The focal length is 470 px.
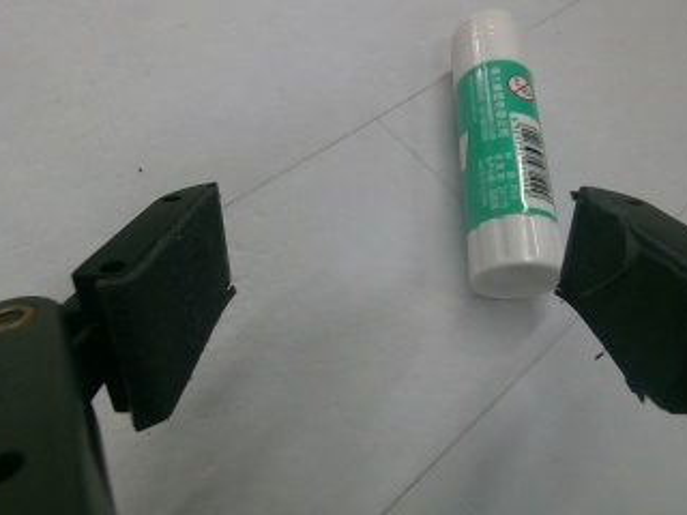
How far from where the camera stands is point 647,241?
0.246ft

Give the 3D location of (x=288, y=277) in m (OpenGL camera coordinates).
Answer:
(-0.016, -0.006, -0.135)

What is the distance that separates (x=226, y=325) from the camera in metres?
0.127

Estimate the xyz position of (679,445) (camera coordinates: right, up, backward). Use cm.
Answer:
(8.9, -5.0, -11.8)

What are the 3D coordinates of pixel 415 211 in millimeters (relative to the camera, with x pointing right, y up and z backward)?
(23, 15, -147)

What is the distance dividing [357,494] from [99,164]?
0.123 metres

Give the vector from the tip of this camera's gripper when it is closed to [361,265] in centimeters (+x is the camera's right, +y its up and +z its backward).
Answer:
(-0.4, -0.7, -3.0)

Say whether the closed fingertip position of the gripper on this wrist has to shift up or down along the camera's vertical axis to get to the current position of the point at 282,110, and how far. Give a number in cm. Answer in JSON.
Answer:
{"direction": "up", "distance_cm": 4.6}

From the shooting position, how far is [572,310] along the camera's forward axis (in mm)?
134

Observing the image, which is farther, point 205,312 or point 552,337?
point 552,337

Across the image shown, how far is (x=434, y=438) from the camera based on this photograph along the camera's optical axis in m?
0.116

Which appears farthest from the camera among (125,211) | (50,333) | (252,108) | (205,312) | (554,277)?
(252,108)

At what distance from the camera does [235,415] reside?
117 millimetres

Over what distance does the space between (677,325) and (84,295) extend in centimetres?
9.2

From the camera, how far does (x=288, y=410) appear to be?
4.66 inches

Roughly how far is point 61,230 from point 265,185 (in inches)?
2.35

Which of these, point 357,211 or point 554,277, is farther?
point 357,211

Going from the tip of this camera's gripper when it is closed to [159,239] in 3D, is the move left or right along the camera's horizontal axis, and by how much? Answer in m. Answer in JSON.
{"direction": "left", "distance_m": 0.041}

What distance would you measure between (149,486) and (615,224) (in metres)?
0.115

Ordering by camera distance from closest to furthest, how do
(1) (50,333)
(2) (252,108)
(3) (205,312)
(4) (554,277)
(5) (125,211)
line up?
(1) (50,333) < (3) (205,312) < (4) (554,277) < (5) (125,211) < (2) (252,108)

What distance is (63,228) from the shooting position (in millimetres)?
138

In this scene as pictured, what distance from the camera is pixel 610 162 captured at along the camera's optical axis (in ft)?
0.523

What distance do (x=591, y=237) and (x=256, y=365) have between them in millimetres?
85

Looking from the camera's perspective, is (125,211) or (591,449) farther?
(125,211)

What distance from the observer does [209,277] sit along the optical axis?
0.098 m

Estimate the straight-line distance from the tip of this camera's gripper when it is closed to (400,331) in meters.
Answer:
0.034
